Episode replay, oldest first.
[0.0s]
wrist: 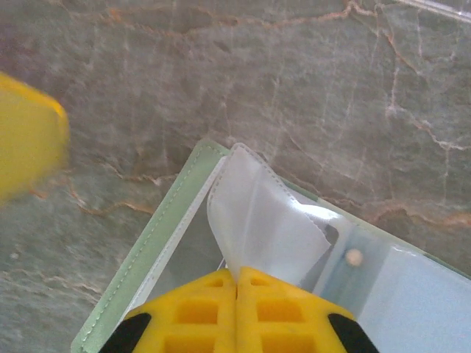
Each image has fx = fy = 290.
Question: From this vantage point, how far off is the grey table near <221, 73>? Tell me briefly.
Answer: Depth: 139 millimeters.

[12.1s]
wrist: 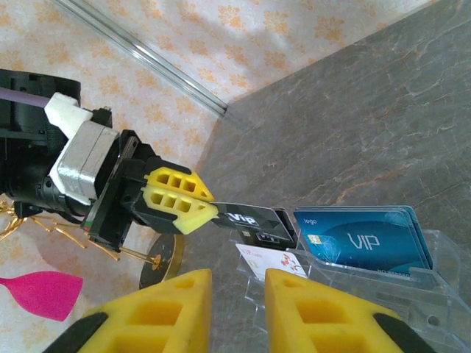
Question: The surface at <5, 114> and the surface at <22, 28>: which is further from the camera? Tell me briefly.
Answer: Looks like the surface at <22, 28>.

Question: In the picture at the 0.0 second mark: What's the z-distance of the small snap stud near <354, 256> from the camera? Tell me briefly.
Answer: Estimated at 111 millimeters.

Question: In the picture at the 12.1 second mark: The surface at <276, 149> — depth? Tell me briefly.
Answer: About 501 millimeters.

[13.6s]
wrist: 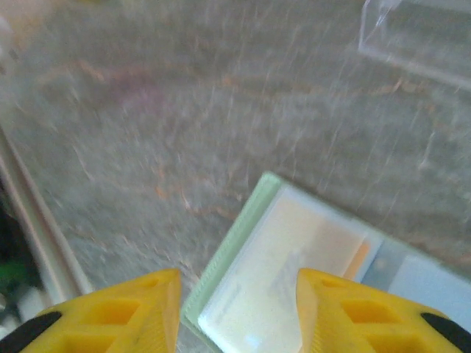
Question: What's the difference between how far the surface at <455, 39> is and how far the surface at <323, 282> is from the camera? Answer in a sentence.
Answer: My estimate is 90 millimeters.

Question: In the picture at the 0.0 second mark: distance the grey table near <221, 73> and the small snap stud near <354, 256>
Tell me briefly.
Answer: approx 100 millimeters

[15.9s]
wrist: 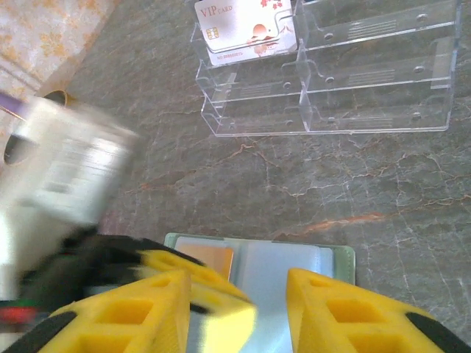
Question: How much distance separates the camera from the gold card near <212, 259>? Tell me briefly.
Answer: 229 millimeters, roughly.

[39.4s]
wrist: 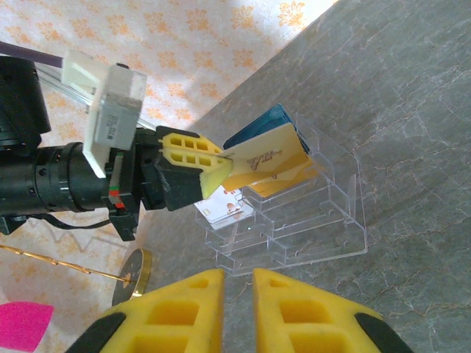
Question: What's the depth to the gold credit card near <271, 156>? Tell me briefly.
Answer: 266 millimeters or so.

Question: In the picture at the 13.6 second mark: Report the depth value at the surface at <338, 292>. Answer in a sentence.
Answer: I'd say 73 millimeters.

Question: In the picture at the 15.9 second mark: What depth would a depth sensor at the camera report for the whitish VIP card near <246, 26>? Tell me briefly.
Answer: Roughly 239 millimeters from the viewpoint.

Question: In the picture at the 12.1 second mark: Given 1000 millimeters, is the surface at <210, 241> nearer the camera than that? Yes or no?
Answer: Yes

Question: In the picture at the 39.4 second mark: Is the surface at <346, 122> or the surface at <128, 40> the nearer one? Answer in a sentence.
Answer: The surface at <346, 122> is closer to the camera.

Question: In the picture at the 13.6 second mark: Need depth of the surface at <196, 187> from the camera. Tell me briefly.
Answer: About 208 millimeters from the camera.

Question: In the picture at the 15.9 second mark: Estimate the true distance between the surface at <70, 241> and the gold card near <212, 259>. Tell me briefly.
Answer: Straight line: 114 millimeters.

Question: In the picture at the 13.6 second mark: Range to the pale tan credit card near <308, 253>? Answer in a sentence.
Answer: It's roughly 159 millimeters from the lens.

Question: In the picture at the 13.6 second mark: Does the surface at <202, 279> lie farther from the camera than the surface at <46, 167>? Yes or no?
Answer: No

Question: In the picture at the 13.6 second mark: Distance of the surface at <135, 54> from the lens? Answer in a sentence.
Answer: It's roughly 289 millimeters from the lens.

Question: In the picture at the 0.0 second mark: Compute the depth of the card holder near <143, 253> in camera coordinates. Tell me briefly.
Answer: 128 millimeters, roughly.

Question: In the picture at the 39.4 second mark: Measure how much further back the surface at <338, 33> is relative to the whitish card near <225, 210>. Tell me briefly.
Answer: By about 85 millimeters.

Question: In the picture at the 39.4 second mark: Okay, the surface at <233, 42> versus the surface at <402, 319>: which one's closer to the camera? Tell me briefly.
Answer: The surface at <402, 319>, it seems.

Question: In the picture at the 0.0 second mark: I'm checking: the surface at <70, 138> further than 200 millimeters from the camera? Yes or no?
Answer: No

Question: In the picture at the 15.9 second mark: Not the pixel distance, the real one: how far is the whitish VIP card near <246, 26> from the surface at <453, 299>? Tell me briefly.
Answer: approx 237 millimeters

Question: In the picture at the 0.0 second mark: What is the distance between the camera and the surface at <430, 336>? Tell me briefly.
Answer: Looks like 101 millimeters.

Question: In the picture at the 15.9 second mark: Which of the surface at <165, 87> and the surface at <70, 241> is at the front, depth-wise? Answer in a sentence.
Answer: Pretty sure it's the surface at <70, 241>.

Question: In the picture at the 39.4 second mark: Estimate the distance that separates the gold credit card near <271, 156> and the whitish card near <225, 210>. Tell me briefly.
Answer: 123 millimeters or so.

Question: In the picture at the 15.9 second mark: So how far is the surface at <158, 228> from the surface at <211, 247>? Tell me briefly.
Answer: Around 71 millimeters, point to point.

